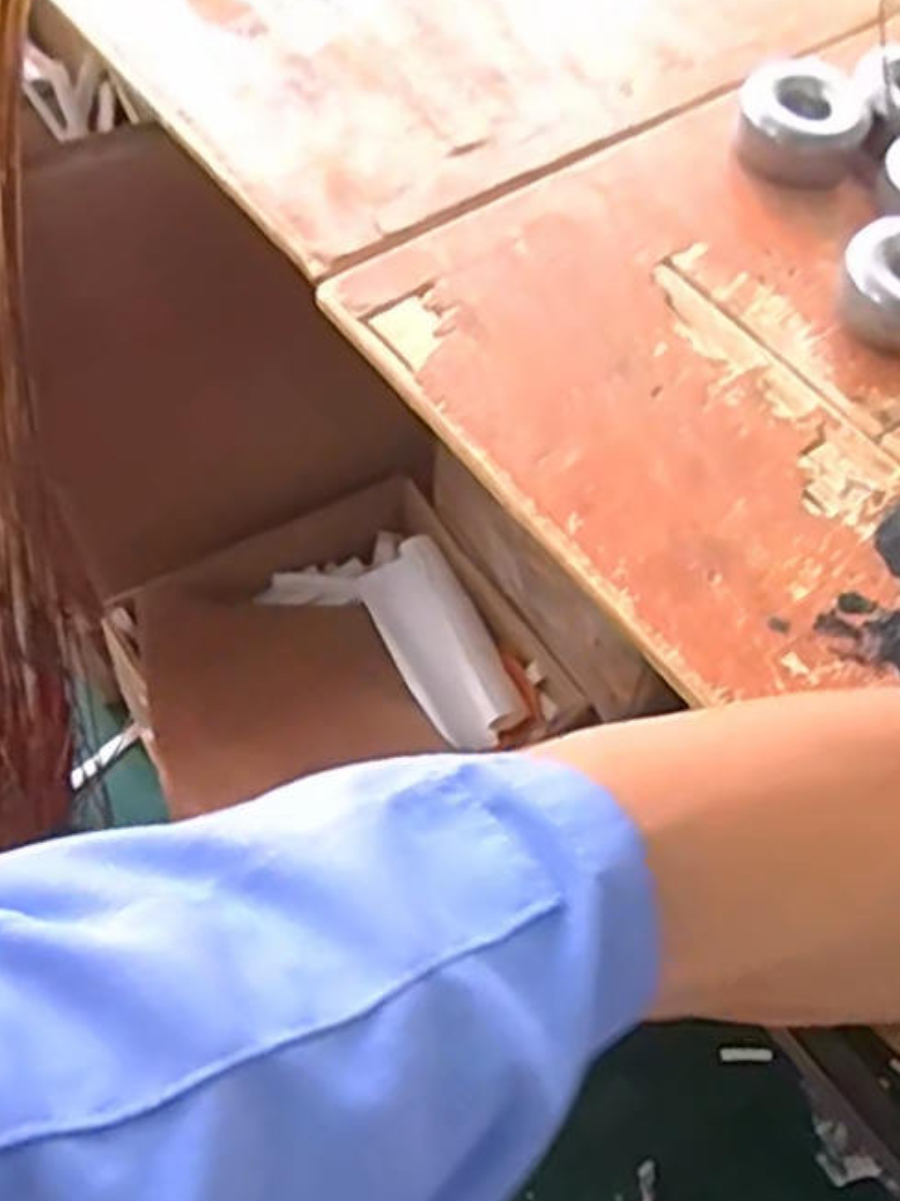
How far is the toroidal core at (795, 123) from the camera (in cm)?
64.9
